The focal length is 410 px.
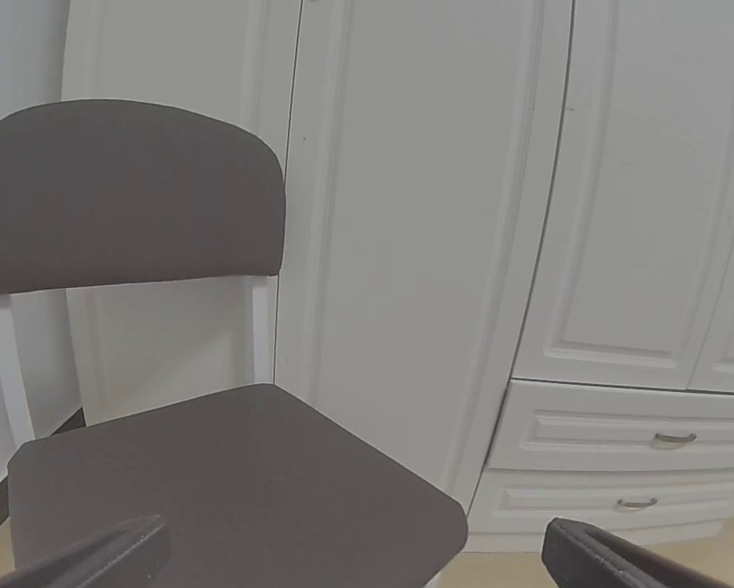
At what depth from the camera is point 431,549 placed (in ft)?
1.066

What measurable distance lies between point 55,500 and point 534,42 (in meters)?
0.812

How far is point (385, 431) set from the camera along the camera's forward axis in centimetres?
71.2

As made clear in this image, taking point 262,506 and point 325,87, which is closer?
point 262,506

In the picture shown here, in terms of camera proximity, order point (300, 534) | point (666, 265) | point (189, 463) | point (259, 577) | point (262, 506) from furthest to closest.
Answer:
point (666, 265) → point (189, 463) → point (262, 506) → point (300, 534) → point (259, 577)

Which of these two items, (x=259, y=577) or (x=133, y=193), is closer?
(x=259, y=577)

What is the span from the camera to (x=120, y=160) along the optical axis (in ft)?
1.317

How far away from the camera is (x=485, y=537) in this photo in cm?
79.9

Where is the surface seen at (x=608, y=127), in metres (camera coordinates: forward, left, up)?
(0.574, -0.374, 0.262)

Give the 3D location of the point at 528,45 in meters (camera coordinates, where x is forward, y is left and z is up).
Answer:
(0.543, -0.238, 0.368)

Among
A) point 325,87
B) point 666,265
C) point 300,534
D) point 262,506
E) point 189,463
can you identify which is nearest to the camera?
point 300,534

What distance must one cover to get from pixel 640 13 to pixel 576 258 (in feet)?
1.372

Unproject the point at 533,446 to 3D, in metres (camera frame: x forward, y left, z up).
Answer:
(0.707, -0.310, -0.276)

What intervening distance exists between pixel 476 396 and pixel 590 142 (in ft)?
1.487

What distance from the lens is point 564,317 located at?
0.655 metres

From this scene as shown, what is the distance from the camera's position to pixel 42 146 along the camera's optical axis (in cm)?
34.0

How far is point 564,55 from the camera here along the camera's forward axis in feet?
1.792

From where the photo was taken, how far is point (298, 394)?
0.690 m

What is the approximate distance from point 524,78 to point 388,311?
16.11 inches

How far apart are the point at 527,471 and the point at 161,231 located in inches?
29.46

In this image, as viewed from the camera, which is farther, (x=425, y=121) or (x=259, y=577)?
(x=425, y=121)

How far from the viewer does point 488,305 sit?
649mm

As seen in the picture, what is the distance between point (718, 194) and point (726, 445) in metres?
0.552
